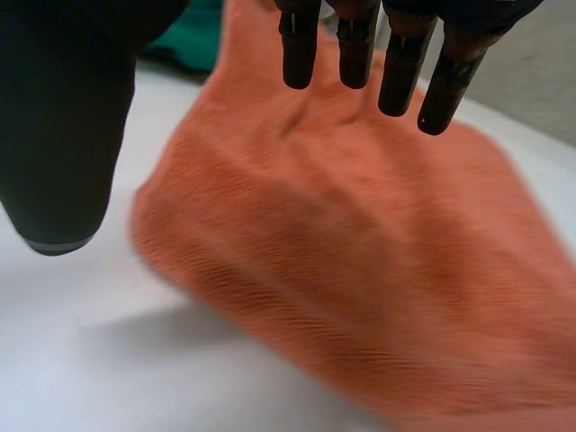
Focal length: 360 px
When you look at this picture and think about how far things are from the camera, which would you say is nearer, the spot at pixel (311,400) or the spot at pixel (518,128)?
spot at pixel (311,400)
I want to know how far the spot at pixel (157,318) is from the camera. Answer in mm.
184
Next, the distance between the spot at pixel (553,220) and the spot at pixel (157,318). Answer in mm.
339
How far away from the viewer does the spot at pixel (103,307) sit? Answer in mm.
184
Hey, which is nearer the camera, the spot at pixel (185,346) or the spot at pixel (553,220)?
spot at pixel (185,346)
What is the depth value of the spot at pixel (548,51)? Answer in mm.
596
